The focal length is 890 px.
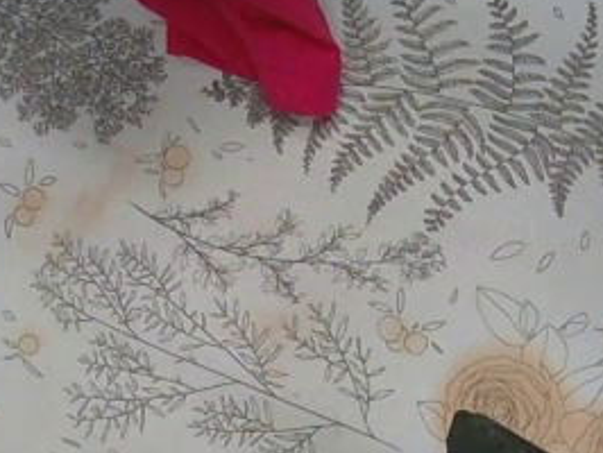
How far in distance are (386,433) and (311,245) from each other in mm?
74

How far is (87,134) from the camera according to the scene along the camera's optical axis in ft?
1.167

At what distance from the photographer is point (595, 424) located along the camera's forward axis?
309mm

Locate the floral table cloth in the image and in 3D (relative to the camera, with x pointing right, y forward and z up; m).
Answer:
(245, 311), at (-0.021, 0.333, -0.032)

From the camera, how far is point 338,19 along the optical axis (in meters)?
0.351

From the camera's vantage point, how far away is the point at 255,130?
34.7cm

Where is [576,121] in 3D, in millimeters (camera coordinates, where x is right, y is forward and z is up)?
(97, 331, 37)

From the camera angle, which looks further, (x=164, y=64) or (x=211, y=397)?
(x=164, y=64)

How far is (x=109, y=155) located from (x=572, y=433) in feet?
0.660

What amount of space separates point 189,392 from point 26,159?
11.7cm

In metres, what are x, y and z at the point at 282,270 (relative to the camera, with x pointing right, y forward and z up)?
(-0.008, 0.334, -0.017)

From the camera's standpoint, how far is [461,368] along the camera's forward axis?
319mm

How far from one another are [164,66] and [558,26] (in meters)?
0.148

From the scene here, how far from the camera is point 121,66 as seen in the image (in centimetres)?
35.9

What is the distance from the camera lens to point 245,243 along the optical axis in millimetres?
338

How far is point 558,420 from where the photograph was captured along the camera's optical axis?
0.311 m

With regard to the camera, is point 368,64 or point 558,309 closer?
point 558,309
